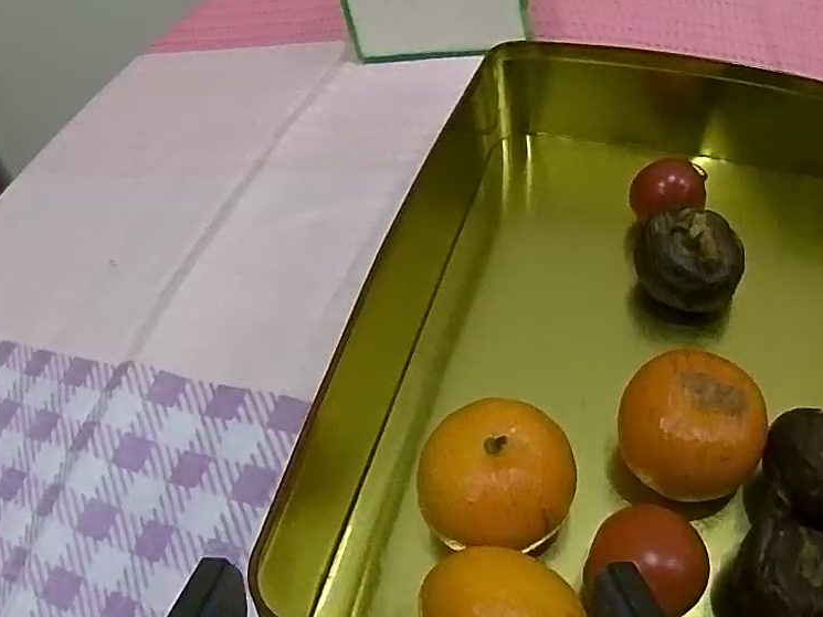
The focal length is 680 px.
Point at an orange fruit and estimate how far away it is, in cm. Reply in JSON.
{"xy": [494, 470], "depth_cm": 16.2}
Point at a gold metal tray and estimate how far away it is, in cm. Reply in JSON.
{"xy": [499, 286], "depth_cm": 23.7}
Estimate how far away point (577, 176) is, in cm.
26.6
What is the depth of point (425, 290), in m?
0.222
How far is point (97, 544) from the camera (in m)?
0.202
